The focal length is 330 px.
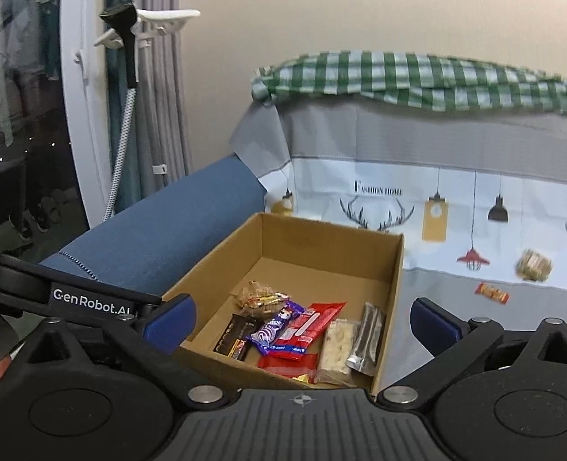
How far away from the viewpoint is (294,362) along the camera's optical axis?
0.39 metres

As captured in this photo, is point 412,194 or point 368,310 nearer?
point 368,310

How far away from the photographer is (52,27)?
952 millimetres

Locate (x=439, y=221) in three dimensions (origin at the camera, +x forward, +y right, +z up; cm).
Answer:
(70.2, 35.7, 2.0)

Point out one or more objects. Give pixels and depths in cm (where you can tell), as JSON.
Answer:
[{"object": "hook", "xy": [160, 169], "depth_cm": 93.1}, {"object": "green checked cloth", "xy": [440, 83], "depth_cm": 64.7}, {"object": "armrest stand grey curtains", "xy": [156, 101]}, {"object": "box", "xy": [329, 247], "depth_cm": 56.8}]

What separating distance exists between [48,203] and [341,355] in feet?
4.64

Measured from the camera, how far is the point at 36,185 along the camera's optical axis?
117.0 centimetres

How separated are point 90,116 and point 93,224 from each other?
0.39 m

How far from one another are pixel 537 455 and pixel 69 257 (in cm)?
50.2

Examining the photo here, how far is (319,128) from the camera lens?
773 millimetres

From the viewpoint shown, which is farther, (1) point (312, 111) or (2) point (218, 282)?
(1) point (312, 111)

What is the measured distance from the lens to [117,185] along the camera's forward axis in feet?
2.73

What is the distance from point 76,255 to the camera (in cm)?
40.3

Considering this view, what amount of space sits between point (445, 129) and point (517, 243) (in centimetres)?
31.3

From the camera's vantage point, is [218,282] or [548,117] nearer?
[218,282]

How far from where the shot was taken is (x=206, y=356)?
0.30 m

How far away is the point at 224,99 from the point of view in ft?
3.38

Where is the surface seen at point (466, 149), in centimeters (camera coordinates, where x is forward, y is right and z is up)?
(66.4, 42.0, 18.6)
